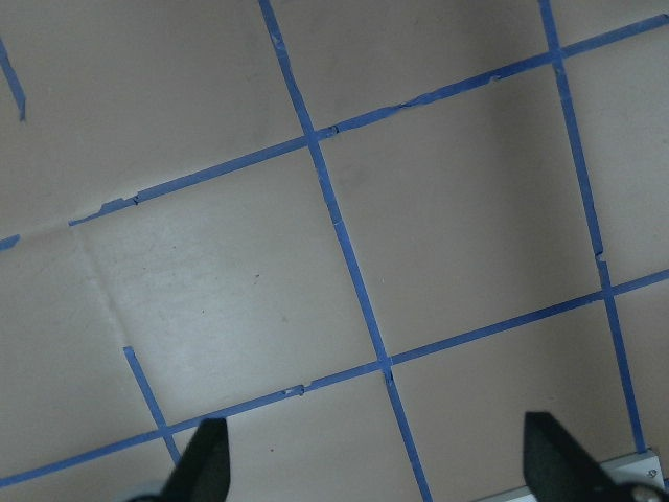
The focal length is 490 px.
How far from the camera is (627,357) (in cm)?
50.6

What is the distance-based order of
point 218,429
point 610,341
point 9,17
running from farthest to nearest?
point 610,341, point 9,17, point 218,429

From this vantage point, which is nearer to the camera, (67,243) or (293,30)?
(293,30)

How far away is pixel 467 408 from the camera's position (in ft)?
1.696

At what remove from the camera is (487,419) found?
1.705ft

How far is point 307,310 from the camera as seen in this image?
49.3 centimetres

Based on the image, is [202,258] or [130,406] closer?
[202,258]

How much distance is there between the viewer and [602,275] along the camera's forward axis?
48.8 centimetres

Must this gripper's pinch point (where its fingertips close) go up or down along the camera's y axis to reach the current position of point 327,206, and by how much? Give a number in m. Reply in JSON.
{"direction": "up", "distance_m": 0.101}

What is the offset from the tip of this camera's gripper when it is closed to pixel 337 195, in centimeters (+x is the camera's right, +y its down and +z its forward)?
(-1.1, -11.2, 31.0)

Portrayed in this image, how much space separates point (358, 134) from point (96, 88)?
245 mm

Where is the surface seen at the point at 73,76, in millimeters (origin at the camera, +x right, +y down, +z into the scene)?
(-242, -160, 446)

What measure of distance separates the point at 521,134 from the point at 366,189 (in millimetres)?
154

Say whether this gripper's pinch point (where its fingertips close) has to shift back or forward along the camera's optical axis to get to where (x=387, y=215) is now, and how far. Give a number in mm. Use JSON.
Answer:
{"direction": "forward", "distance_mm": 314}

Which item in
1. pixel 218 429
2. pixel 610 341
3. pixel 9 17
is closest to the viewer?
pixel 218 429

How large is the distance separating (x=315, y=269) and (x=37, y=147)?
0.288 metres

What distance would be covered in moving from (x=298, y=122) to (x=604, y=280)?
342mm

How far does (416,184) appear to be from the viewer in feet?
1.535

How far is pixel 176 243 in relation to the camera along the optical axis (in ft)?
1.570

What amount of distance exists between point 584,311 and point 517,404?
0.120m

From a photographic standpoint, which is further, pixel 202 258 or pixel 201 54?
pixel 202 258

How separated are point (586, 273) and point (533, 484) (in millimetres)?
402

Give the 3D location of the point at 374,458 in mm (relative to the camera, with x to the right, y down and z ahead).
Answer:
(41, 226, 528)

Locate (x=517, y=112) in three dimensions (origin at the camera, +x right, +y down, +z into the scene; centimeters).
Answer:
(17.0, -13.0, 45.5)

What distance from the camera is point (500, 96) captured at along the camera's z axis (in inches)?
17.78

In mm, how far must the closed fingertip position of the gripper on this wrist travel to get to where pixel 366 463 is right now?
409

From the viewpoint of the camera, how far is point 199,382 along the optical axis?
509 mm
